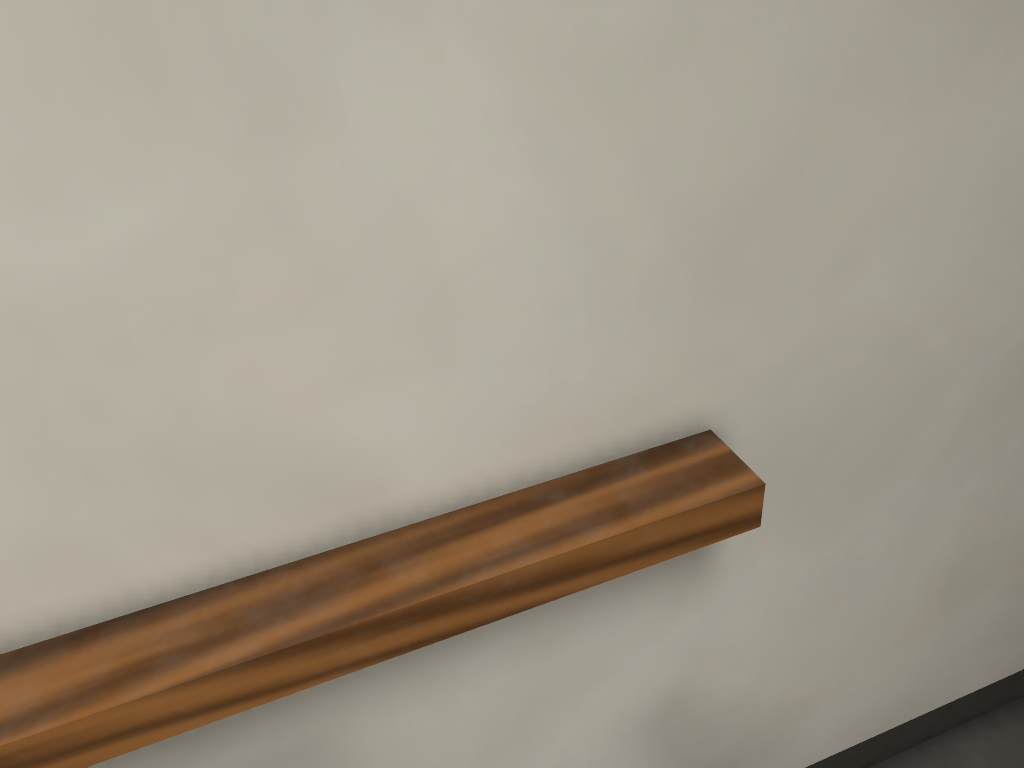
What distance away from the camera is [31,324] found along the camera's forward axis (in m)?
0.516

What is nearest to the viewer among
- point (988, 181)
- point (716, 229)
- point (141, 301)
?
point (141, 301)

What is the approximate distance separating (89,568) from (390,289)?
0.362 meters

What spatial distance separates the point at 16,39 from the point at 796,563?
0.998 meters

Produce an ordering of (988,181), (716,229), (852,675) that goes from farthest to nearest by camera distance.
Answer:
(852,675) > (988,181) > (716,229)

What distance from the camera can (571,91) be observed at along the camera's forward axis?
0.562m

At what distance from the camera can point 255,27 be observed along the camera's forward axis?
0.471m

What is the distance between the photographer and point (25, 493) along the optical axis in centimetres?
57.7

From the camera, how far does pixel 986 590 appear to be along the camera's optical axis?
122.8 cm

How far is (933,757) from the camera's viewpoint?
1.450 m

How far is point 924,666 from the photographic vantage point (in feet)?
4.253

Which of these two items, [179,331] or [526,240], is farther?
[526,240]

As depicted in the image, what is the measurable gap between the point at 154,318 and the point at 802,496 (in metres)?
0.769

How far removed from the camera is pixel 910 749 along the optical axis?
1.468 m

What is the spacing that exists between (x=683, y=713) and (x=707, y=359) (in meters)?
0.632

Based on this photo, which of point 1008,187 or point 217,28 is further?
point 1008,187

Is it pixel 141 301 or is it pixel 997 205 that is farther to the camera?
pixel 997 205

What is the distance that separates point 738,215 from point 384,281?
33.4 centimetres

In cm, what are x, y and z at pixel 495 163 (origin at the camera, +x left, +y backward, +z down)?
(1.3, -57.0, -17.4)

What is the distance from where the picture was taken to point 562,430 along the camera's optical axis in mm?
732

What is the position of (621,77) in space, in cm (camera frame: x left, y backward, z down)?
(-8.6, -56.9, -24.2)

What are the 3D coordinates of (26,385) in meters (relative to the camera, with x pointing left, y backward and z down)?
(0.361, -0.536, 0.001)

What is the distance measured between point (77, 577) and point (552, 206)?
523mm
